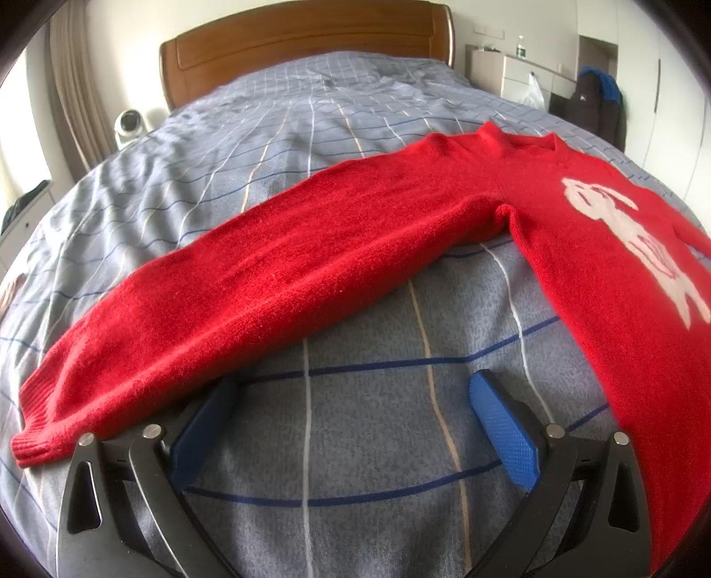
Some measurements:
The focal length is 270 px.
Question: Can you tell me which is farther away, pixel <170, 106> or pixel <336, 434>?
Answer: Pixel <170, 106>.

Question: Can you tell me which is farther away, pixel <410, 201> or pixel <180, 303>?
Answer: Pixel <410, 201>.

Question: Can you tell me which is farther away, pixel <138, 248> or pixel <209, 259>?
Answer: Pixel <138, 248>.

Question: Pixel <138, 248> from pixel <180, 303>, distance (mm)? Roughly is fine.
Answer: 96 mm.

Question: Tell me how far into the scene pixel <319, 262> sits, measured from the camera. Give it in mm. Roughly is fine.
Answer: 115 mm.

